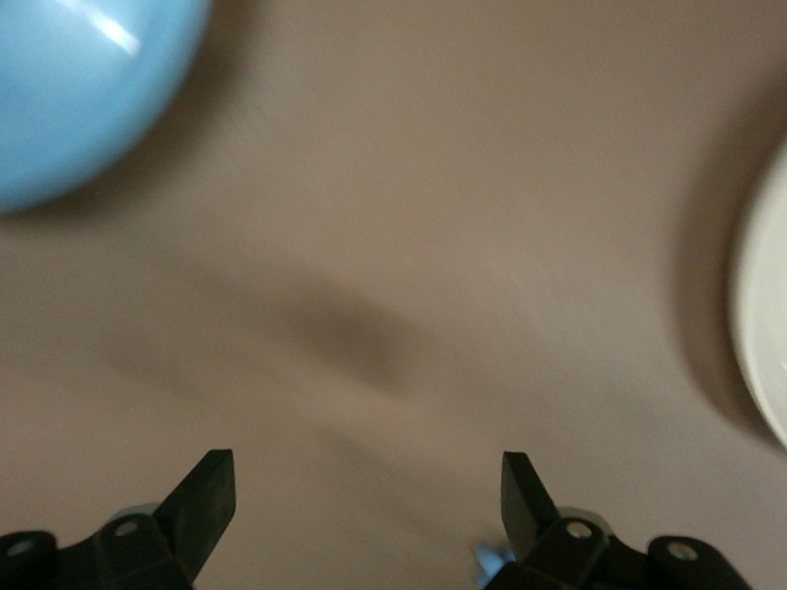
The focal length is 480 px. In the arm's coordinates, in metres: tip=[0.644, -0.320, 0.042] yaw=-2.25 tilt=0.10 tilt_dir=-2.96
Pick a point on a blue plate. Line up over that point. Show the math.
Blue plate: at (91, 68)
Spot straight below the gripper: (366, 423)
Gap right in the picture ≈ -0.095 m
Gap up in the picture ≈ 0.145 m
Picture right, in the arm's axes = (cos(yaw), sin(yaw)) = (cos(-2.25), sin(-2.25)) = (-0.628, -0.778)
Picture up, in the arm's axes = (-sin(yaw), cos(yaw)) = (0.778, -0.628)
Move = gap right × picture right + gap up × picture up = -0.095 × (-0.628, -0.778) + 0.145 × (0.778, -0.628) = (0.172, -0.017) m
Goal = tip + move = (0.644, -0.320) + (0.172, -0.017) = (0.816, -0.337) m
Length of the move = √(0.172² + (-0.017)²) = 0.173 m
Lined up before the move (within 0.02 m)? 0.173 ≥ 0.02, so no
